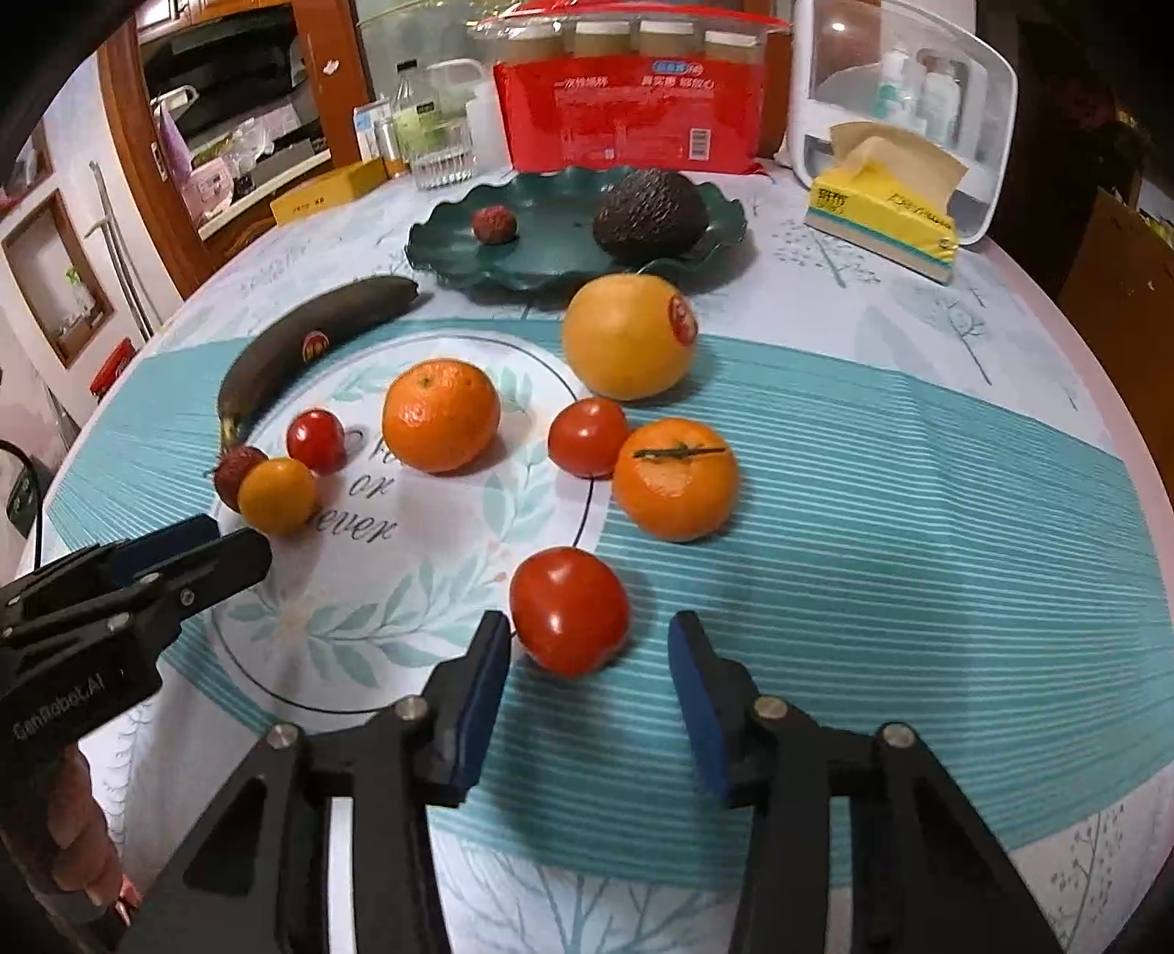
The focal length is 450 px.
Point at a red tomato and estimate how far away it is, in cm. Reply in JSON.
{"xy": [569, 611], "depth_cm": 11.2}
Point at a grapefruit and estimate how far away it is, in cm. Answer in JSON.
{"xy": [629, 338], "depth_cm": 15.3}
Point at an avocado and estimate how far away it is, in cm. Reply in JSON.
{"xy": [650, 213], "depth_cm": 21.0}
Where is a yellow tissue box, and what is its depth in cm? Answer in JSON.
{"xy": [885, 210], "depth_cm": 24.1}
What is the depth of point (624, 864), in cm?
9.4
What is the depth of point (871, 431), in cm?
17.0
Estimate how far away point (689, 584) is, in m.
0.140
